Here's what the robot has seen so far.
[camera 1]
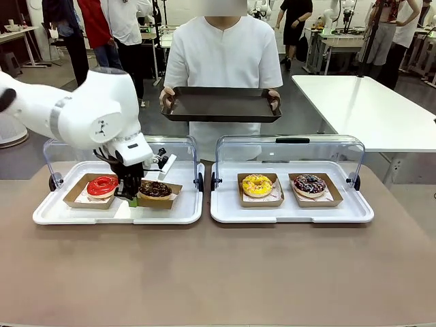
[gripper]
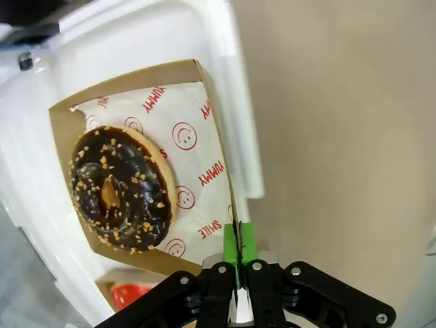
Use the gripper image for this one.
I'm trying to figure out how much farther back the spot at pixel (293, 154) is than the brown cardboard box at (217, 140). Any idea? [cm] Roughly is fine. 6 cm
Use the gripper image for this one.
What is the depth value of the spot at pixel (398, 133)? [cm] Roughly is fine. 19 cm
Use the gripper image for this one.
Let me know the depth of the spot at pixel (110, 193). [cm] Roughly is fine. 16 cm
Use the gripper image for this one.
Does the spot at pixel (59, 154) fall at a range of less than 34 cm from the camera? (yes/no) Yes
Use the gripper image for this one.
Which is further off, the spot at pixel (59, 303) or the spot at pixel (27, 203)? The spot at pixel (59, 303)
